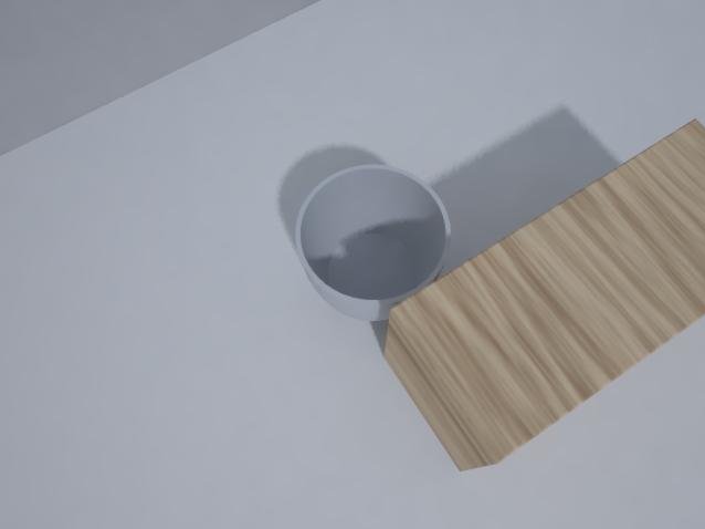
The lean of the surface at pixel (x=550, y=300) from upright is 90 deg.
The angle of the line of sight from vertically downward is 22 deg.
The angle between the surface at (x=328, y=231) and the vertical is 14 deg.
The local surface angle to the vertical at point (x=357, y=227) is 19 deg.
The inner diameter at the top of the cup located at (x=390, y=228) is 6.6 cm.
